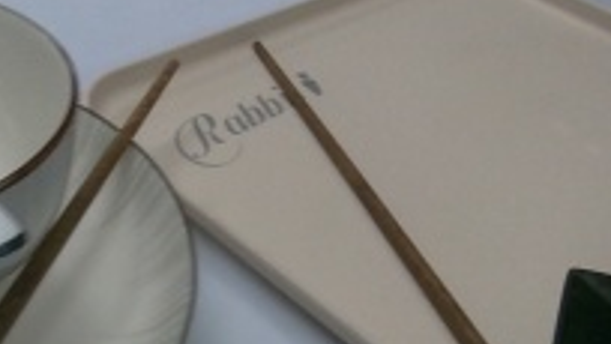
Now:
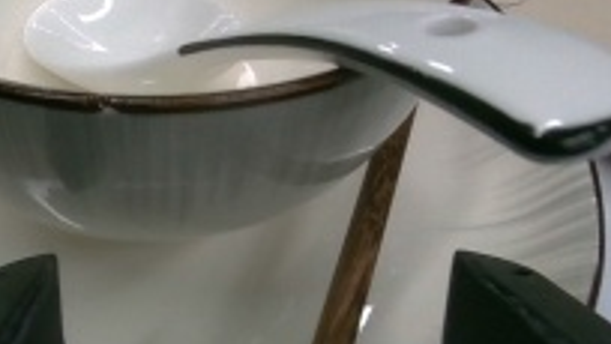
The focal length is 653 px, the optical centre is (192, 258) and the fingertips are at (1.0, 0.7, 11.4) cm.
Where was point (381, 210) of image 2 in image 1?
[6, 319]
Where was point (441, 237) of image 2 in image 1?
out of view
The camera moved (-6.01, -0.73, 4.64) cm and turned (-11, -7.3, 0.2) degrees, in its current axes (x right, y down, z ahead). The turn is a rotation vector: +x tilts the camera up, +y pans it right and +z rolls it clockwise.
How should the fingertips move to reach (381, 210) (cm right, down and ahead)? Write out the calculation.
Same point in image 1: (6, 319)
Lens distortion: small
Without the rotation = (6, 319) rotated by (11, 7.3, -0.2) degrees = (93, 194)
Disparity in x = 93 − 381 = -288 px
Pixels from centre = 93 − 192 = -99 px
Depth = (focal length × move right − pixels from centre × move ahead) / disparity = (653 × (-6.01) − (-99) × 4.64) / (-288) = (-3924.53 − (-459.36)) / (-288) = -3465.17 / (-288) = 12.0 cm
Right of the camera = (x − centre x) × depth / focal length = (381 − 192) × 12.0 / 653 = 3.5 cm
Down from the camera = (y − centre y) × depth / focal length = (210 − 258) × 12.0 / 653 = -0.9 cm
From the fingertips = (right, down, depth) − fingertips = (3.5, -0.9, 12.0) − (1.0, 0.7, 11.4) = (2.5, -1.6, 0.6) cm
Between the fingers? maybe
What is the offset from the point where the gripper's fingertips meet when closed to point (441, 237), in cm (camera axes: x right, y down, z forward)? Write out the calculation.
Same point in image 1: out of view, so can't triangulate
Depth by eye ≈ 15.1 cm
Right of the camera = (x − centre x) × depth / focal length = (441 − 192) × 15.1 / 653 = 5.8 cm
Down from the camera = (y − centre y) × depth / focal length = (237 − 258) × 15.1 / 653 = -0.5 cm
From the fingertips = (right, down, depth) − fingertips = (5.8, -0.5, 15.1) − (1.0, 0.7, 11.4) = (4.8, -1.2, 3.7) cm
Between the fingers? no
